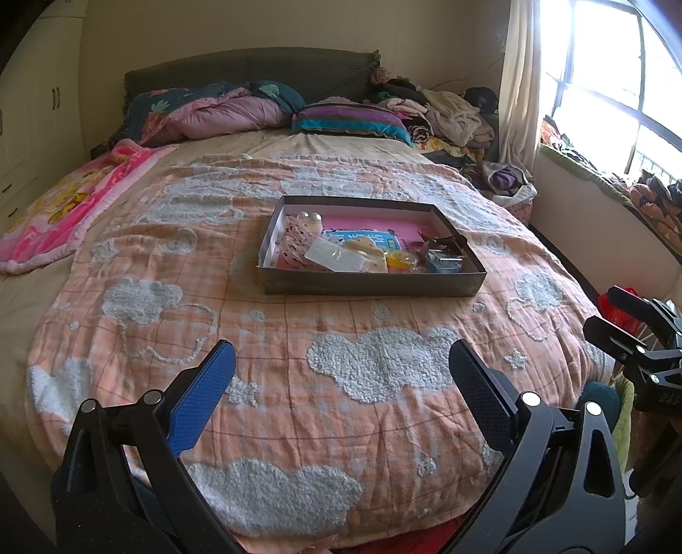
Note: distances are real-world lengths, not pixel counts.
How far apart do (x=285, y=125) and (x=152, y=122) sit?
0.723 m

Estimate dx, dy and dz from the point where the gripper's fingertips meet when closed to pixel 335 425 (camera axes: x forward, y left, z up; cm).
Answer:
(7.6, 0.4, -10.4)

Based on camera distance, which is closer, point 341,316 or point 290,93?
point 341,316

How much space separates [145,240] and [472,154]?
199.7cm

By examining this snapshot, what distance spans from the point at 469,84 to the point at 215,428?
2662mm

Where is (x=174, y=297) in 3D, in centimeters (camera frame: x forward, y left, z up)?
(28.7, 21.3, -3.3)

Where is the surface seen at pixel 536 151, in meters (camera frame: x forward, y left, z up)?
(1.345, -1.404, 0.860)

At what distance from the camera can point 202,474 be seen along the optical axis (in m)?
0.153

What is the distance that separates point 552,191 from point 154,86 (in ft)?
10.272

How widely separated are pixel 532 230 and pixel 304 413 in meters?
2.038

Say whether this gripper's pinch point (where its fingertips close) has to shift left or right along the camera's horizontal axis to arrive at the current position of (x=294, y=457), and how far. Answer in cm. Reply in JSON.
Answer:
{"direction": "left", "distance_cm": 3.9}

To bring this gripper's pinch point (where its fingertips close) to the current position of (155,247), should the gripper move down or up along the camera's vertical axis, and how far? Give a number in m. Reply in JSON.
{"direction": "up", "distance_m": 0.075}

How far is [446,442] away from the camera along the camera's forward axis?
19.9cm

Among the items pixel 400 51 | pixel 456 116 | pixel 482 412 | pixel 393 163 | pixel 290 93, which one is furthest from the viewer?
pixel 400 51

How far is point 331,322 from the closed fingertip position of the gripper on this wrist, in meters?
0.161

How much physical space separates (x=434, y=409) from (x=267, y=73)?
2218mm

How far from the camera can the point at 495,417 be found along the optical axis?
6.5 centimetres

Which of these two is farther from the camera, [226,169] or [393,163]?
[393,163]

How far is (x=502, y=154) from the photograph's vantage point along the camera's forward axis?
4.998 ft

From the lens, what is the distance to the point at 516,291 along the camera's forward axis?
0.366 metres

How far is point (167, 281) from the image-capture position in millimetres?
308

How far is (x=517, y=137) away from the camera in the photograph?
1.398m

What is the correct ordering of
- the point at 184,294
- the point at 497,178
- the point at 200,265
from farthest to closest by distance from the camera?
the point at 497,178, the point at 200,265, the point at 184,294

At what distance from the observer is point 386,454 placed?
0.191 m

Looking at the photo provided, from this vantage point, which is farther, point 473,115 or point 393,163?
point 473,115

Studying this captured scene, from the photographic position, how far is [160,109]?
0.879 m

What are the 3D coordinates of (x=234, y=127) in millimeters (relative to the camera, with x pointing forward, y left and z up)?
(1120, 541, 735)
